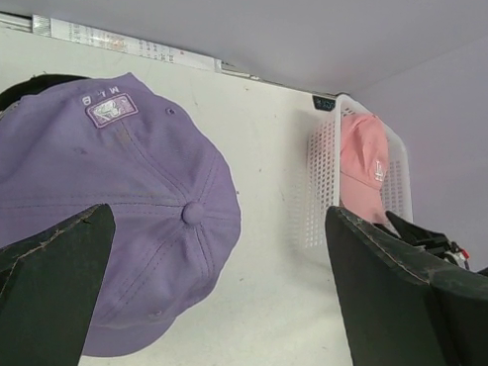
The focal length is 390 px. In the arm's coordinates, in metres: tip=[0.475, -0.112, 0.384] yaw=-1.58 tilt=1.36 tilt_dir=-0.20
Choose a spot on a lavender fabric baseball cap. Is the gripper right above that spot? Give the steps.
Lavender fabric baseball cap: pixel (79, 144)
Spot straight below the gripper: (0, 289)
Error right in the image ≈ -0.026 m, ignoring height (the point only appears right of the landing spot because of the viewpoint)
Error up in the image ≈ 0.061 m
Image right, in the arm's axes = (cos(yaw), sin(yaw)) = (cos(-1.58), sin(-1.58)) = (-0.009, -1.000)
Image up, in the arm's axes = (-sin(yaw), cos(yaw)) = (1.000, -0.009)
Move = error right × image right + error up × image up = -0.026 × (-0.009, -1.000) + 0.061 × (1.000, -0.009) = (0.061, 0.025) m
Goal = tip + move = (0.475, -0.112) + (0.061, 0.025) = (0.536, -0.087) m
Length of the move = √(0.061² + 0.025²) = 0.066 m
Lined up (within 0.02 m)? 0.066 ≥ 0.02, so no
